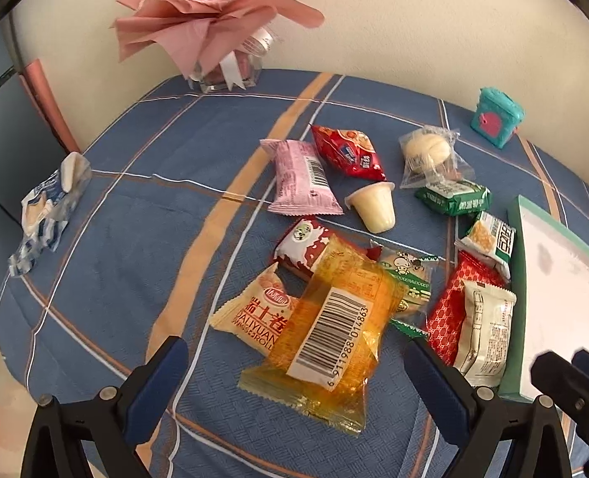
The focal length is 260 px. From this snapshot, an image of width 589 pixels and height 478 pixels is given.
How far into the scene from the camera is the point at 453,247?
0.221m

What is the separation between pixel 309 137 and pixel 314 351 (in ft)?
0.884

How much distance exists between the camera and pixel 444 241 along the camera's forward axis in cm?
22.4

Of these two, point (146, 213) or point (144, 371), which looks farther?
point (146, 213)

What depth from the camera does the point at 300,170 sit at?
0.741 feet

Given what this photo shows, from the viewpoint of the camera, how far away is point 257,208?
9.84 inches

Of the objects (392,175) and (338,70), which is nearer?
(392,175)

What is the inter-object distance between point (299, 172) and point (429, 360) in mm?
185

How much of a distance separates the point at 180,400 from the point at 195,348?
0.046 m

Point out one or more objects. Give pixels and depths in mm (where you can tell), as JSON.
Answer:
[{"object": "orange snack pack", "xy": [328, 329], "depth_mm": 118}, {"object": "cream roll pack", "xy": [253, 313], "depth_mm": 159}, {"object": "pink flower bouquet", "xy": [211, 25]}, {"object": "blue-white wrapper", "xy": [48, 208]}, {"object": "pudding cup", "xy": [372, 206], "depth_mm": 215}, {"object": "blue plaid tablecloth", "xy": [136, 212], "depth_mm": 260}]

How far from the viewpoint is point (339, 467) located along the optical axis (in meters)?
0.125

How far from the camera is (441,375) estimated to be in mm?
70

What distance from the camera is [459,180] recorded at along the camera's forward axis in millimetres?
233

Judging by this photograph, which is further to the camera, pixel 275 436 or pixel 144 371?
pixel 275 436

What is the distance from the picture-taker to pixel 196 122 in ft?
1.169

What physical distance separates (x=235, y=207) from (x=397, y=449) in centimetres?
25.9

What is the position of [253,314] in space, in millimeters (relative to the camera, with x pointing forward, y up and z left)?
(159, -48, 27)

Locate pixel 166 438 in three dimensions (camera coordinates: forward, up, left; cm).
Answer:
(13.5, -15.1, 10.1)
